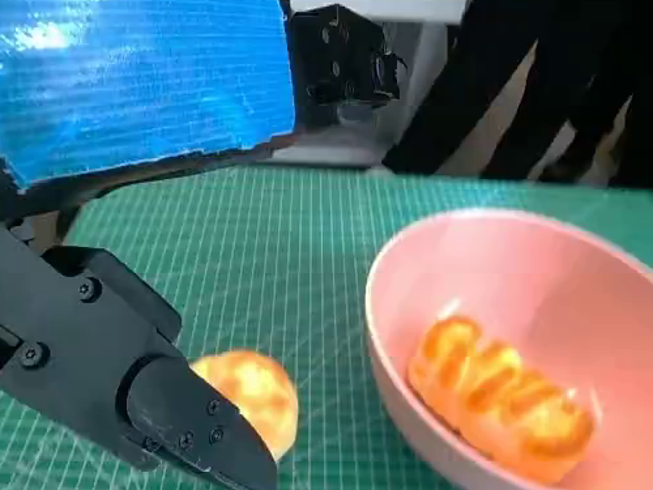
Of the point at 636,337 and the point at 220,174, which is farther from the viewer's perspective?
the point at 220,174

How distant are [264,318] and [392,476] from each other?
14.6 cm

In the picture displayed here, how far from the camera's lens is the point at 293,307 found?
41.0 centimetres

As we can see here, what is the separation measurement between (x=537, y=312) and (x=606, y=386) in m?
0.064

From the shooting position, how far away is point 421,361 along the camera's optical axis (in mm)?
344

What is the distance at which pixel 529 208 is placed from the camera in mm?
534

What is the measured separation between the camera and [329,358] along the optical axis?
0.380 meters

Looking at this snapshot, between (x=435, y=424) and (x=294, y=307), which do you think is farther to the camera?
(x=294, y=307)

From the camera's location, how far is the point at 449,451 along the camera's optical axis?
0.244 metres

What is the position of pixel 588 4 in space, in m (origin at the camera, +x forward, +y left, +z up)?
(1.022, -0.515, 0.474)

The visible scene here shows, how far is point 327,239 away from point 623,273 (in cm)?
23.3

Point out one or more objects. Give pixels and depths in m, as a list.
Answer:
- bowl [592, 290]: 0.356 m
- bun [256, 400]: 0.292 m

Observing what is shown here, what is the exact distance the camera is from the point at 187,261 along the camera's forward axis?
0.431 meters

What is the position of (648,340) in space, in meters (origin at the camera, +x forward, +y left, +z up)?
(0.326, -0.198, -0.059)

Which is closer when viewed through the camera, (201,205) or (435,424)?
(435,424)

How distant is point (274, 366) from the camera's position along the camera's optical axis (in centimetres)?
31.6

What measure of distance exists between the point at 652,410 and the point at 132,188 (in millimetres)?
450

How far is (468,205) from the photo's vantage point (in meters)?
0.528
